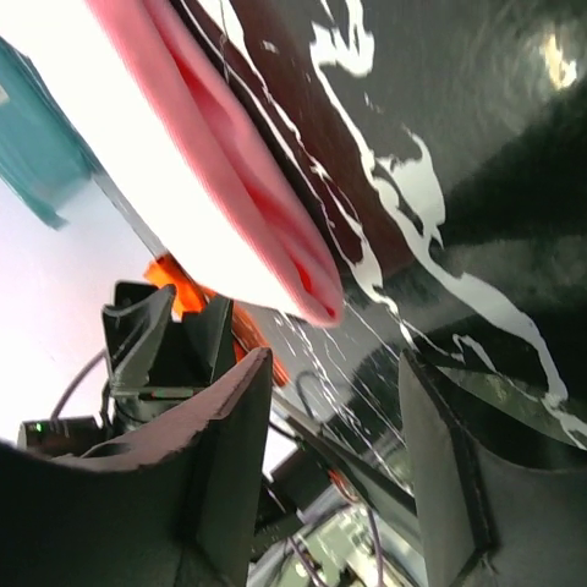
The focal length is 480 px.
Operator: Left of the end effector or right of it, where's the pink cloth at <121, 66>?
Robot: left
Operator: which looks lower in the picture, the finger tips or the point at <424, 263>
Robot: the finger tips
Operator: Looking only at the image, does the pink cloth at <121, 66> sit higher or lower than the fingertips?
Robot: higher
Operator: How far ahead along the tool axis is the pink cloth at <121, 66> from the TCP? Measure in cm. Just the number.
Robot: 4
